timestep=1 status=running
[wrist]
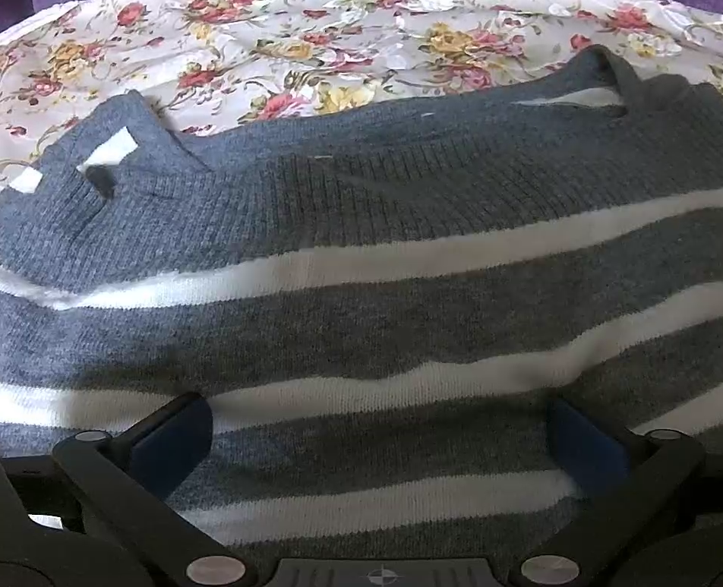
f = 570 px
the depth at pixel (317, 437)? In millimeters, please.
Approx. 130 mm
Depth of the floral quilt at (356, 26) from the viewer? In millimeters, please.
Approx. 293 mm
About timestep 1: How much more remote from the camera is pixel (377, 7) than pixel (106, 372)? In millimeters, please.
Approx. 156 mm
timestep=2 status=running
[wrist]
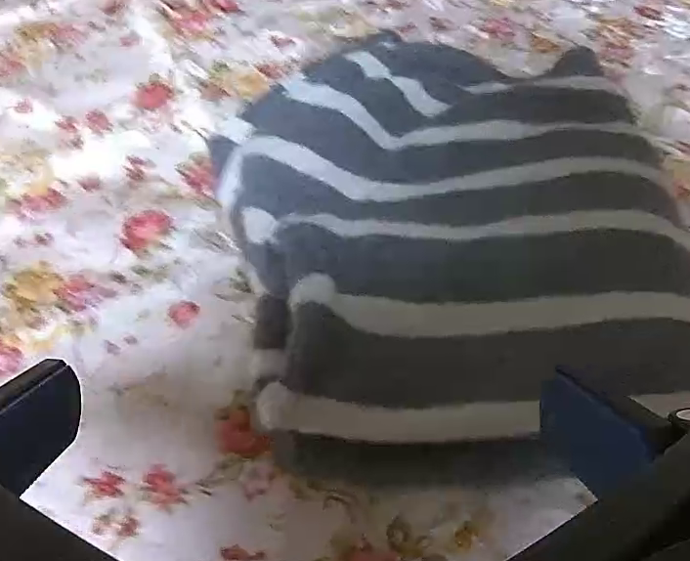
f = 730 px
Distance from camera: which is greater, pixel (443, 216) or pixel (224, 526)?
Pixel (443, 216)
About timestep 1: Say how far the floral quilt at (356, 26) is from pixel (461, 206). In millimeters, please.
Approx. 174 mm
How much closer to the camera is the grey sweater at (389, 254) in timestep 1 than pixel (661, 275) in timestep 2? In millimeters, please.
78 mm
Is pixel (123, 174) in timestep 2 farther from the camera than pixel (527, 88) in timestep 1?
Yes
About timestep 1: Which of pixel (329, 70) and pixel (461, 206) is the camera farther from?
Pixel (329, 70)
